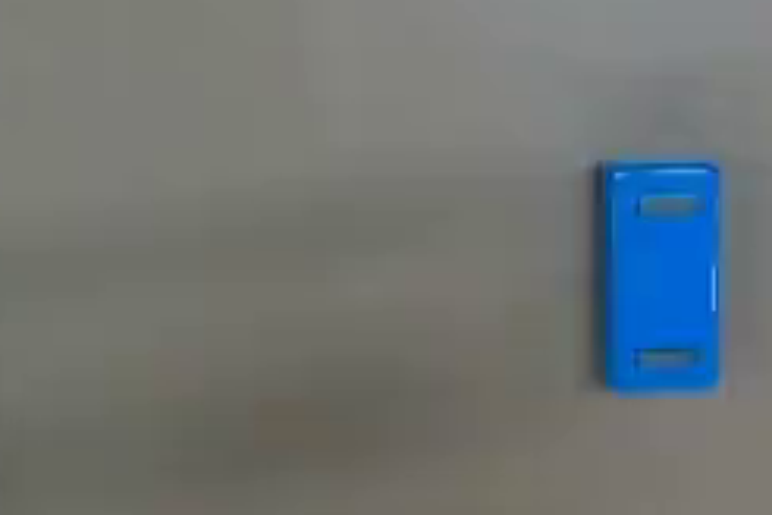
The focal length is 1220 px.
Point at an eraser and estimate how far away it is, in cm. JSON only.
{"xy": [657, 274], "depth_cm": 56.9}
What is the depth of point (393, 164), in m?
0.585
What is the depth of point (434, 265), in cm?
59.2
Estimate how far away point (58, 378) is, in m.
0.591
